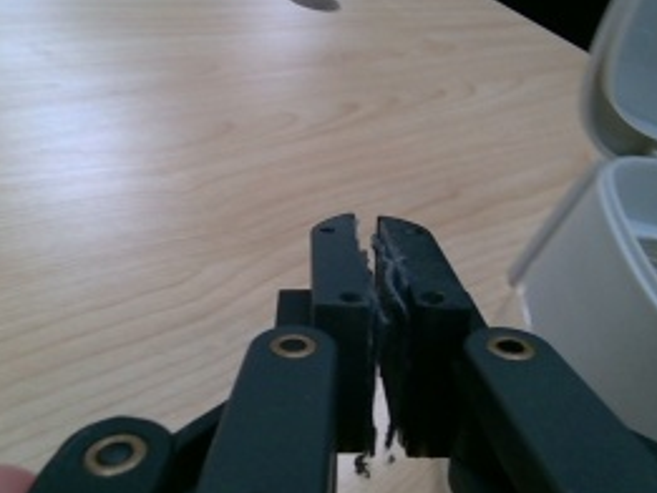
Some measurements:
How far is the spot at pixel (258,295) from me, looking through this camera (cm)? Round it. 21 centimeters
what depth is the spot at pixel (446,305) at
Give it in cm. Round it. 8 centimeters
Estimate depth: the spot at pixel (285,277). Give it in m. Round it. 0.22 meters
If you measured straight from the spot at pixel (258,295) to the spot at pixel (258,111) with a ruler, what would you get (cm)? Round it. 14 centimeters
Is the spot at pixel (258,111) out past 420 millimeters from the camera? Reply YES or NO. NO
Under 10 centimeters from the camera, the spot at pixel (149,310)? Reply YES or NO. NO
